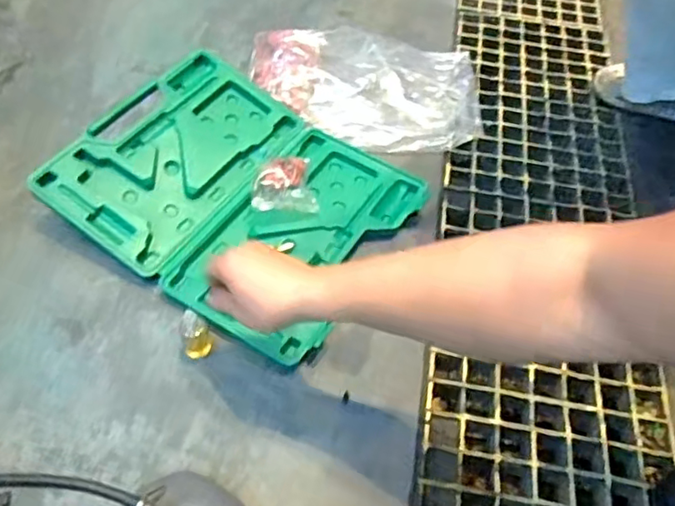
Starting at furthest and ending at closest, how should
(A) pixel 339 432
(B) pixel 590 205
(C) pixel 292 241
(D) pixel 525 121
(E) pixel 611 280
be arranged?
1. (D) pixel 525 121
2. (B) pixel 590 205
3. (C) pixel 292 241
4. (A) pixel 339 432
5. (E) pixel 611 280

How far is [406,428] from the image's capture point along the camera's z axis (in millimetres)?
633

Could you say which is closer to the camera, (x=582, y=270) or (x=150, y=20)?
(x=582, y=270)

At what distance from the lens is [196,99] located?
839 millimetres

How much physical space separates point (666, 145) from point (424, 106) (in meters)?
0.39

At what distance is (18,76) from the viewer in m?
0.95

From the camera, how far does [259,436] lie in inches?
24.39

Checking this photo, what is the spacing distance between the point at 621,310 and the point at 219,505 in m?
0.39

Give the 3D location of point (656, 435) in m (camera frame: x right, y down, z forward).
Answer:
(0.350, 0.201, 0.652)

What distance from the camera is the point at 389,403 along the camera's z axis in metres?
0.65

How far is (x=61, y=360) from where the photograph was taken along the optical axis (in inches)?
25.93

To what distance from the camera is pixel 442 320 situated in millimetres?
428

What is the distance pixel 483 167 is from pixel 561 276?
54.3cm

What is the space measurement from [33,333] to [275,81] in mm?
484

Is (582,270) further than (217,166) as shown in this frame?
No

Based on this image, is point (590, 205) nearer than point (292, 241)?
No

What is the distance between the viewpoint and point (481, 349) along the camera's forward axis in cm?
42.5

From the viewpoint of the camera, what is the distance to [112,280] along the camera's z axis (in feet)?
2.37

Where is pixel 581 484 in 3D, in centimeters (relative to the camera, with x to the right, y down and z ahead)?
(25.4, 24.2, 62.0)

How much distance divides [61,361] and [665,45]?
86.3 centimetres

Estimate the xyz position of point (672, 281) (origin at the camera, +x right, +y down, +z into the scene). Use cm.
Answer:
(18.3, 1.6, 32.4)

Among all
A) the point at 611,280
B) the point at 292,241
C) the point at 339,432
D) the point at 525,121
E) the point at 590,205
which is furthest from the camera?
the point at 525,121

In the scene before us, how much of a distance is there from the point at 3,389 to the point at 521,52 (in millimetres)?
953
